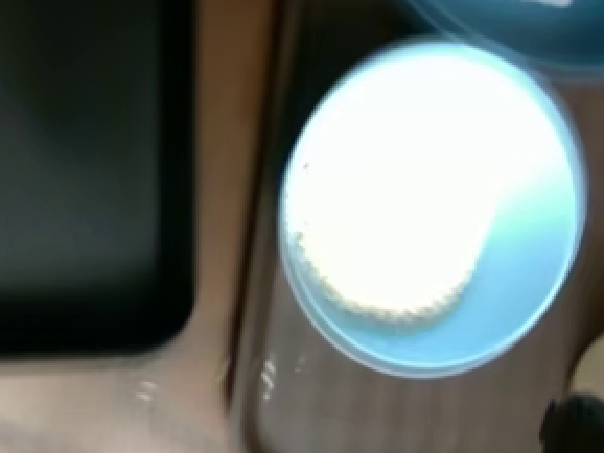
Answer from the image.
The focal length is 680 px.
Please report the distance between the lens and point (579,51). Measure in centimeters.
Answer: 28.2cm
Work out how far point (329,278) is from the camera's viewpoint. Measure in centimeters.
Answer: 27.9cm
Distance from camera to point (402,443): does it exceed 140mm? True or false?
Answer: true
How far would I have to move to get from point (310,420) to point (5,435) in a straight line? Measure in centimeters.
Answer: 12.6cm
